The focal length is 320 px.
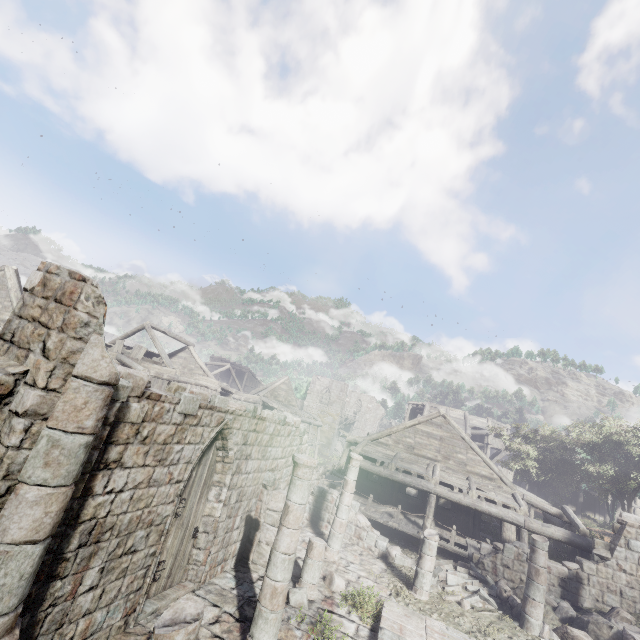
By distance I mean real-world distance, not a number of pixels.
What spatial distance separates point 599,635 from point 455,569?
14.9 feet

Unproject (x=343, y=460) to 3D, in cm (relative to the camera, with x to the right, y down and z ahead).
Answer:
(185, 1103, 2512)

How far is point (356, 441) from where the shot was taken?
25.1m

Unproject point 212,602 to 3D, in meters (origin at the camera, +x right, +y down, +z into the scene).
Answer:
(-2.68, 7.05, 7.99)

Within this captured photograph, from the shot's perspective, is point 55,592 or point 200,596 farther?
point 200,596

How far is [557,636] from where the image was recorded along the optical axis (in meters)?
10.2

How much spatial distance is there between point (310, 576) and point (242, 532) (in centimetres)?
250

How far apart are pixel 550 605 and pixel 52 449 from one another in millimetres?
16488

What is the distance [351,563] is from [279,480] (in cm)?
455

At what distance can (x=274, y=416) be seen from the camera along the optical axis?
12.1m

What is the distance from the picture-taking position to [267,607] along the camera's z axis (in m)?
6.66

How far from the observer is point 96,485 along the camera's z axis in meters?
5.31

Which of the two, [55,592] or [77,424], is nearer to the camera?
[77,424]

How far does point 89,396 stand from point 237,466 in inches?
242

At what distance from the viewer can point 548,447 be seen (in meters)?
26.3

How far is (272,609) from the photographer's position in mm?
6660

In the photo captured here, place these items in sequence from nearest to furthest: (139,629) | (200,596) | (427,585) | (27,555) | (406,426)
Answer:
(27,555), (139,629), (200,596), (427,585), (406,426)

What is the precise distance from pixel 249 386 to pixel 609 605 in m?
52.3

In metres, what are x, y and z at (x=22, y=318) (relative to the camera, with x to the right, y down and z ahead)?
(-4.15, -0.02, 4.47)

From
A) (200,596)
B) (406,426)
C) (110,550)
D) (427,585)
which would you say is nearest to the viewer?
(110,550)

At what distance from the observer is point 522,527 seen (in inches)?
596

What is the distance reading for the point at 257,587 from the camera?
9305 millimetres

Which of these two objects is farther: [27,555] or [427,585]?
[427,585]
